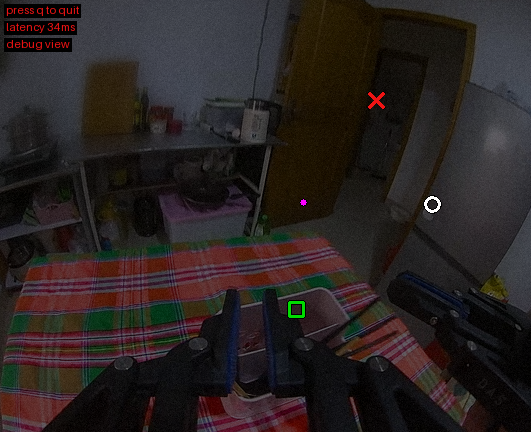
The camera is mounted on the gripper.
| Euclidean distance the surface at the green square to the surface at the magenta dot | 1.70 meters. |
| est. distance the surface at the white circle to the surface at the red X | 2.81 meters. |
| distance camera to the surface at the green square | 0.29 meters. |
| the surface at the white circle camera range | 0.95 meters. |
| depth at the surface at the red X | 3.05 meters. |
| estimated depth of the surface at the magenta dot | 1.96 meters. |
